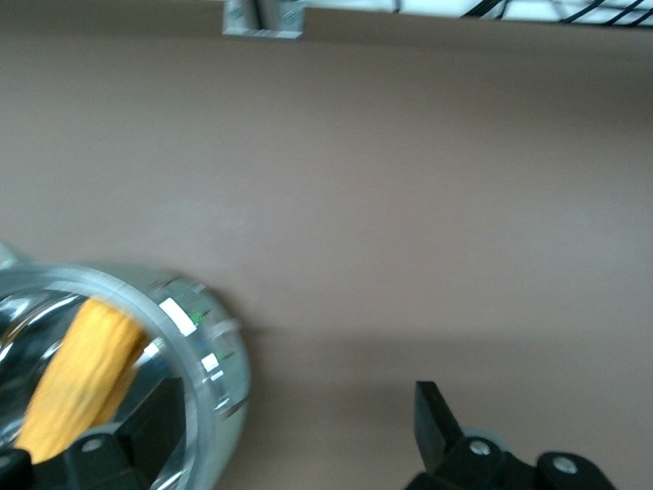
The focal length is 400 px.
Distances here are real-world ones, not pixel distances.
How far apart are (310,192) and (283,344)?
0.160 metres

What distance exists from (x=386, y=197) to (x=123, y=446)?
347mm

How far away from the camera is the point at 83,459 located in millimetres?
100

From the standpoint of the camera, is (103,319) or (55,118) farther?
(55,118)

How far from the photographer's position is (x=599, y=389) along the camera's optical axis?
41.2 cm

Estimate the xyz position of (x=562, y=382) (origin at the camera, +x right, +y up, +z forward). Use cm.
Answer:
(24.5, -14.3, 41.1)

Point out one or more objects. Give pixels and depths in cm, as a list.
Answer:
- corn [76, 372]: 30.4 cm

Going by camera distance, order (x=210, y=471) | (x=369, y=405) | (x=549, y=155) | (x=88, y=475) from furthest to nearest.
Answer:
(x=549, y=155) → (x=369, y=405) → (x=210, y=471) → (x=88, y=475)

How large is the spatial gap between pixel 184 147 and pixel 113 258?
13.6 centimetres

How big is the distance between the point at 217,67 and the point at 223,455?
14.76 inches

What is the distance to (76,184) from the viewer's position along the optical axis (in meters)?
0.408

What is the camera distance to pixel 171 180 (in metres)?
0.412

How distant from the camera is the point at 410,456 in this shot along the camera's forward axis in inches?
15.75

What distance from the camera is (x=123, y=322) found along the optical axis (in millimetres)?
318

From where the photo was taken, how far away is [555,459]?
9.8 centimetres

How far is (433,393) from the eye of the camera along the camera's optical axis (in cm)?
13.4

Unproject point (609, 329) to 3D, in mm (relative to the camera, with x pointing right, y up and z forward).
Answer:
(299, -88, 417)
